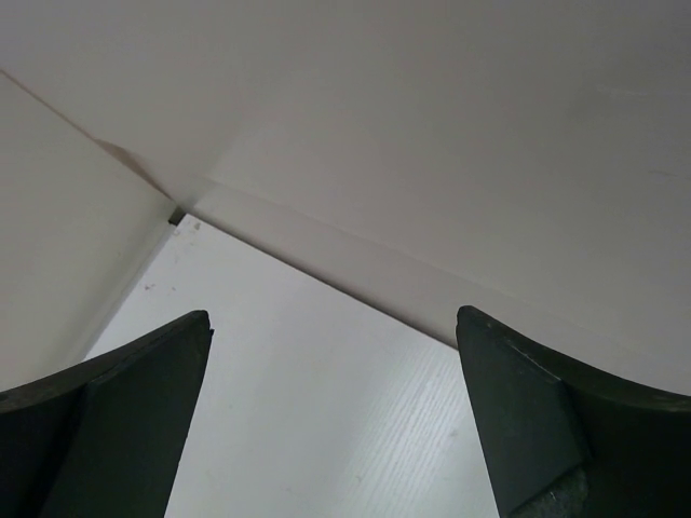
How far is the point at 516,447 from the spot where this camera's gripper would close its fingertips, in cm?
7.2

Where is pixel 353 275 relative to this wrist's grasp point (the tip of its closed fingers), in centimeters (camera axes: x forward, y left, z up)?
(25.3, -1.1, 0.6)

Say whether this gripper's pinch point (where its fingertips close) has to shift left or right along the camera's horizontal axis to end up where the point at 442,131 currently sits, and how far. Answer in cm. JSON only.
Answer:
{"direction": "right", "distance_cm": 4.1}

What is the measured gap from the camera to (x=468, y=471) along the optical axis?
13.52 inches

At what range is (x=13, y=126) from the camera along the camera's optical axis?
42.3 centimetres

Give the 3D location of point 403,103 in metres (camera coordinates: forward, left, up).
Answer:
(0.159, -0.021, 0.059)

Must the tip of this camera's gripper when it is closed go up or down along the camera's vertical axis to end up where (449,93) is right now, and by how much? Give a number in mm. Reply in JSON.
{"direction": "up", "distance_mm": 76}

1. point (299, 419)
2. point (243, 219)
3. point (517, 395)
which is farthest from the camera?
point (243, 219)

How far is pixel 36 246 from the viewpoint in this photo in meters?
0.48

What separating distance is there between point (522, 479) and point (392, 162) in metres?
0.14

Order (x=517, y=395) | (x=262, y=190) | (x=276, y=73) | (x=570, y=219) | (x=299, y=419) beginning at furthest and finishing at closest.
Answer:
(x=299, y=419), (x=262, y=190), (x=276, y=73), (x=570, y=219), (x=517, y=395)

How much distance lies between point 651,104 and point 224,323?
1.480ft

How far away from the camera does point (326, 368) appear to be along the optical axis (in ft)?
1.38

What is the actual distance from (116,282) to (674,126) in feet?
2.02

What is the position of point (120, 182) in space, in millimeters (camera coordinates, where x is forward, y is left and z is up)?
(533, 286, 100)

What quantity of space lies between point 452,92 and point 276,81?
8.7cm

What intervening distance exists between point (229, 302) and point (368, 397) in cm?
20.2

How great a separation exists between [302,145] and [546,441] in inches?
7.29

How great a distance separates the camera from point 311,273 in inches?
19.03

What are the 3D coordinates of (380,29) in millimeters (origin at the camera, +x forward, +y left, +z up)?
(136, -11, 75)

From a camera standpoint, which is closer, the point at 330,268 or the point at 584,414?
the point at 584,414

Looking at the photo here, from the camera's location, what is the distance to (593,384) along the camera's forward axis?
7.8 centimetres

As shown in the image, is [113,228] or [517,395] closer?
[517,395]

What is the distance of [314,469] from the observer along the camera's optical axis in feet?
1.26

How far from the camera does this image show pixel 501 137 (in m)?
0.15

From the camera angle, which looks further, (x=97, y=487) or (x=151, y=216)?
(x=151, y=216)

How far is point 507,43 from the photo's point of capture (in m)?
0.12
